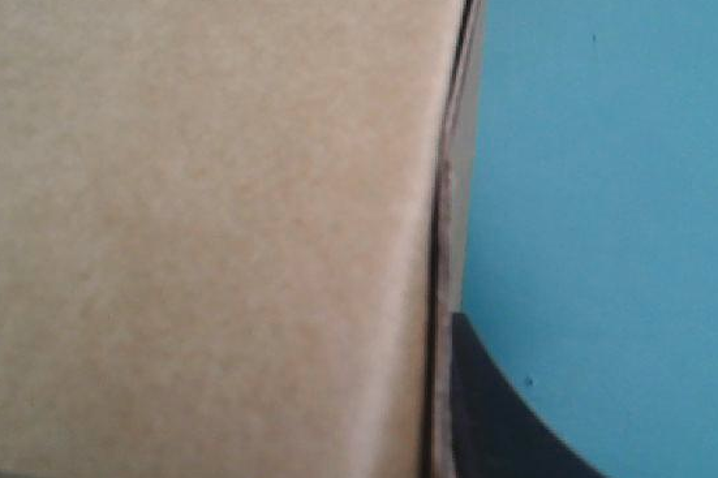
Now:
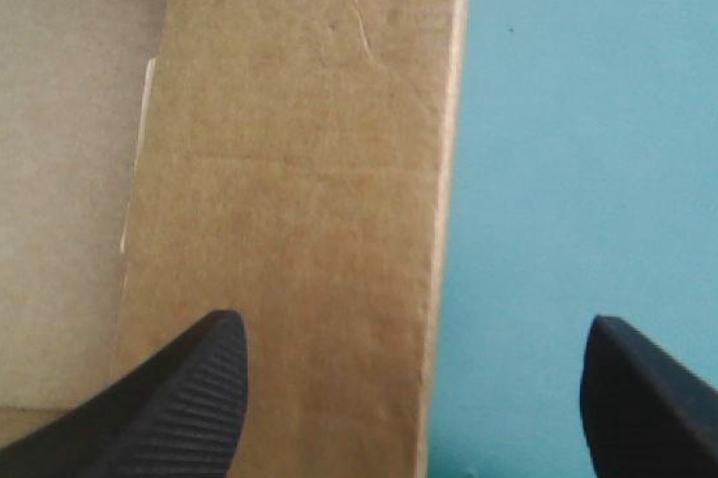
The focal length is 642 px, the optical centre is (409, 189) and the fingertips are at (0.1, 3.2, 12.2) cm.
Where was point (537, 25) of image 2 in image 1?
[617, 33]
